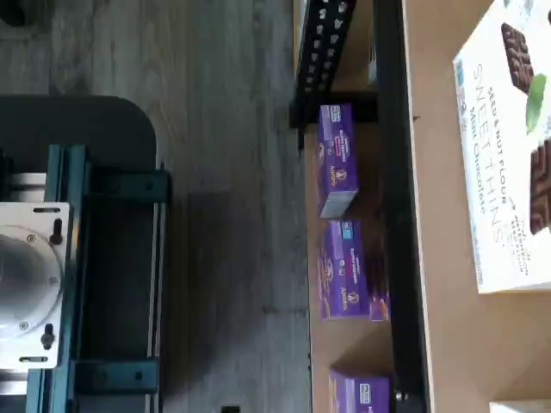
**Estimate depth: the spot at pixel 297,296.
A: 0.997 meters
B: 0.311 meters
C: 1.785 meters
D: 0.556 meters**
A

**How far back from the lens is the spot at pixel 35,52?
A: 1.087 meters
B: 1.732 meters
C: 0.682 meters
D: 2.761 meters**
A

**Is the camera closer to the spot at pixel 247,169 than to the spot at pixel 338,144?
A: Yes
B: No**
B

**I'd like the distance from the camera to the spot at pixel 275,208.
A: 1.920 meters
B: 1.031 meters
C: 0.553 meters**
B

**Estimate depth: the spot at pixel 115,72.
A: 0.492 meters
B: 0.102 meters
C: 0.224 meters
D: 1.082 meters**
D

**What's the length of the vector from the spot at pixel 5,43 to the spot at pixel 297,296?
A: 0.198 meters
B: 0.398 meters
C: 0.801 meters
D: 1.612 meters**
C

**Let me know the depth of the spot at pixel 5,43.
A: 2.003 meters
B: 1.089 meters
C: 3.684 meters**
B

